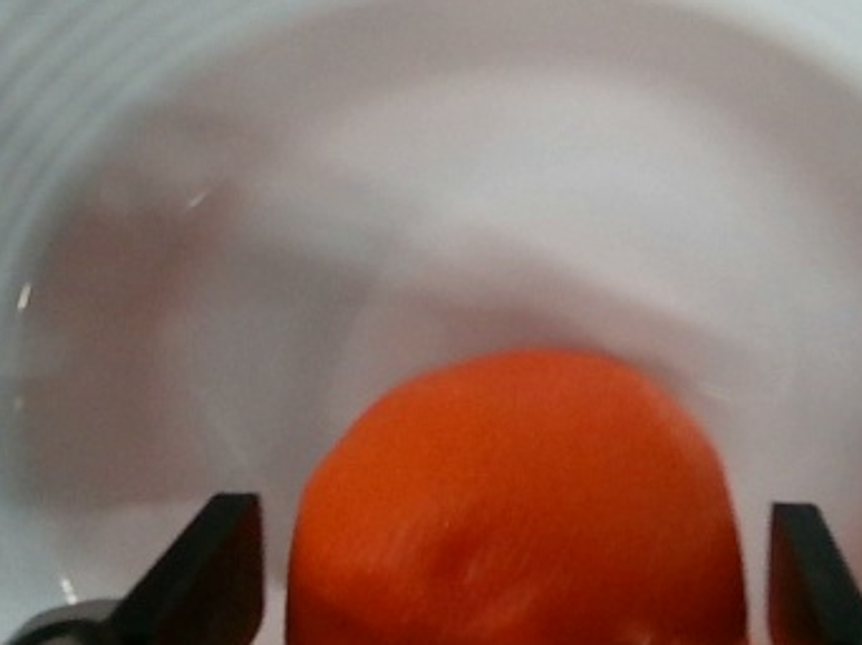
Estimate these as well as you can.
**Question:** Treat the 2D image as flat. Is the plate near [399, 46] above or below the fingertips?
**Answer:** above

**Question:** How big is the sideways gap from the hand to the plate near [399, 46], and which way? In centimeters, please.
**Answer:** 1.5 centimeters left

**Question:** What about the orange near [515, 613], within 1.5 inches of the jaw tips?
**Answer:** nope

